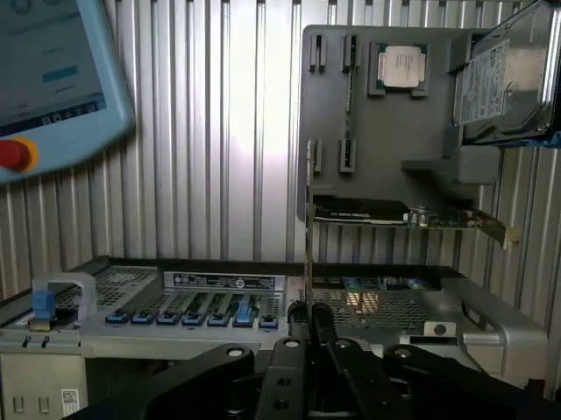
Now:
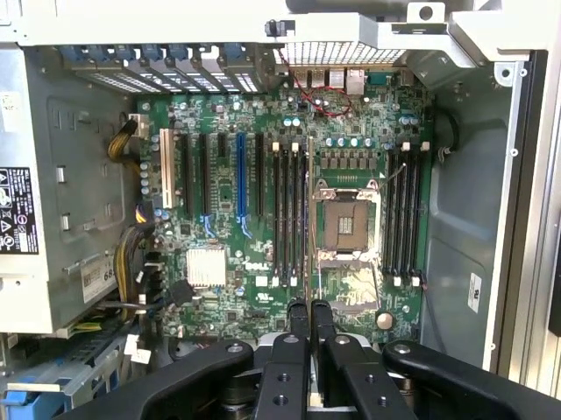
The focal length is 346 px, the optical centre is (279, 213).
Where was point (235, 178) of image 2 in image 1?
hidden
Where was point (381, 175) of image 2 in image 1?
hidden
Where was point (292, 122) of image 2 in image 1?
hidden
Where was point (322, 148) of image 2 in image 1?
hidden
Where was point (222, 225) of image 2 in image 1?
hidden
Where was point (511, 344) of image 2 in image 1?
out of view
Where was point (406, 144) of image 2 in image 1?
hidden
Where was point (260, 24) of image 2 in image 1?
hidden
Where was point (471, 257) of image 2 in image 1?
out of view
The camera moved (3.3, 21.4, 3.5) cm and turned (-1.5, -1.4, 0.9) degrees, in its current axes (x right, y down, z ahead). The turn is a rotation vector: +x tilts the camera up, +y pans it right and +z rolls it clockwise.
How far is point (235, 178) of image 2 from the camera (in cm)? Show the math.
Same point in image 1: hidden, so can't triangulate
Estimated depth ≈ 38.5 cm
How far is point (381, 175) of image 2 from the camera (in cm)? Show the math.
Same point in image 1: hidden, so can't triangulate
Estimated depth ≈ 37.7 cm
